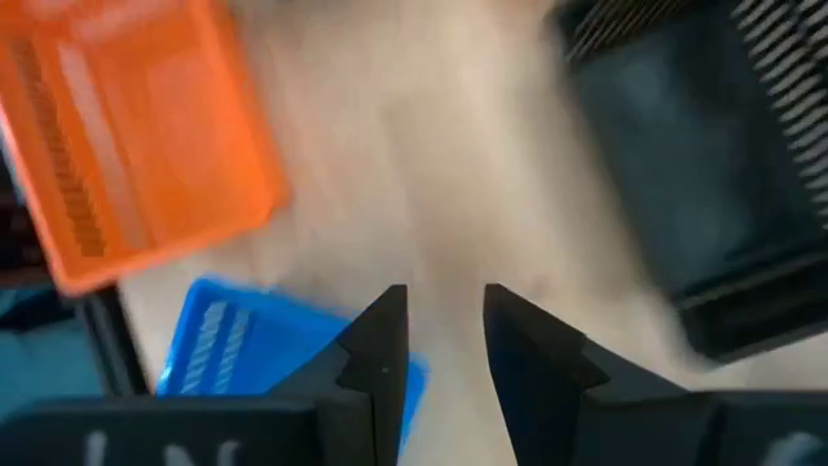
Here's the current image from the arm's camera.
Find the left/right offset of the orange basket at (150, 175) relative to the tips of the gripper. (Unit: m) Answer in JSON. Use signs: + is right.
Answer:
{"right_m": -0.169}
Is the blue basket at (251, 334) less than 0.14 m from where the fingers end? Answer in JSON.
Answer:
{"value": false}
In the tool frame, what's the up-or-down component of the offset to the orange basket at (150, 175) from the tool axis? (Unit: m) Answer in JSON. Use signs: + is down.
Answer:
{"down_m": -0.001}
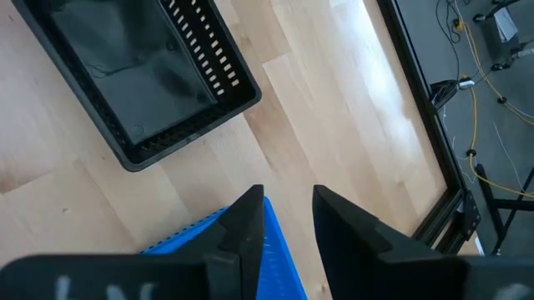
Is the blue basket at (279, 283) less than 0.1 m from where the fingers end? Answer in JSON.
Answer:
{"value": false}
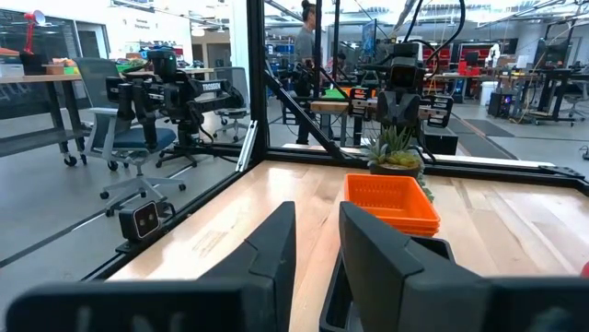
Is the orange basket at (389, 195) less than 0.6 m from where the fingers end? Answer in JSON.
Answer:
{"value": true}
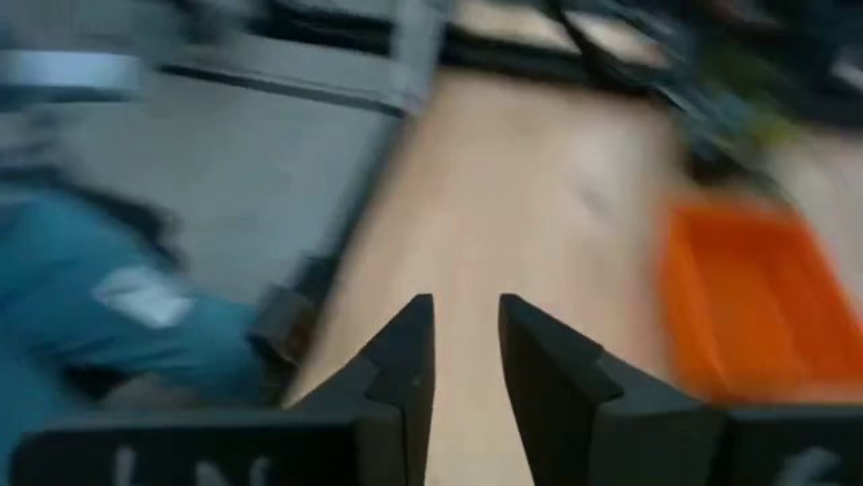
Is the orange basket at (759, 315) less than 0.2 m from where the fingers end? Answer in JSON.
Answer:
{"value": false}
